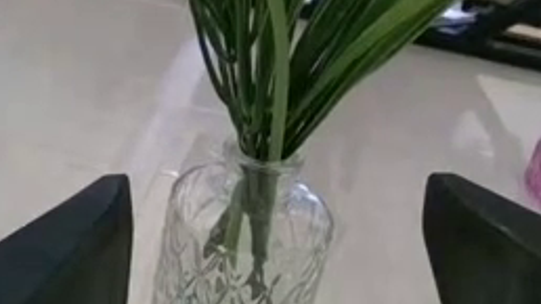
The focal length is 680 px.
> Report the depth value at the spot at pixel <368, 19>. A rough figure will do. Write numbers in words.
twenty centimetres
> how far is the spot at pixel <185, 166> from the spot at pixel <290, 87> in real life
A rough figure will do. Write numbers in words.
twenty-four centimetres
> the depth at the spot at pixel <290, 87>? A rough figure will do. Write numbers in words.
twenty-one centimetres
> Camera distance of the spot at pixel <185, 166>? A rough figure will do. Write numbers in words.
forty-four centimetres
